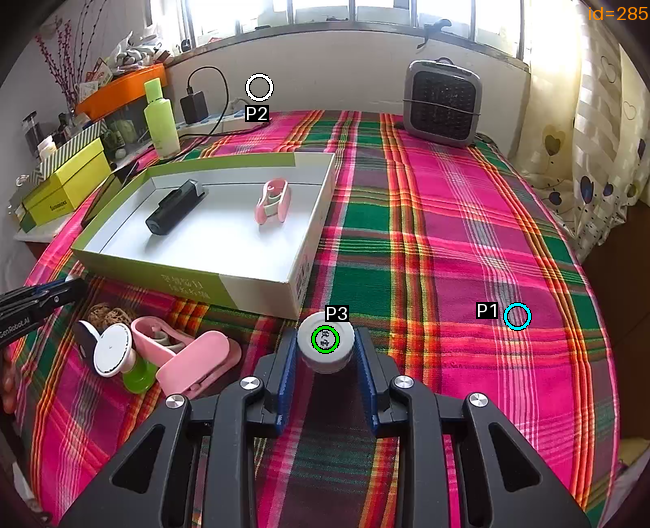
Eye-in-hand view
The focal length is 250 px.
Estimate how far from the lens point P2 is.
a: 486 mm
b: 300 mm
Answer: a
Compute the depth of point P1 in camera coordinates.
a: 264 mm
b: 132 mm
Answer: b
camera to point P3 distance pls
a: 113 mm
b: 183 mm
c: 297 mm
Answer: a
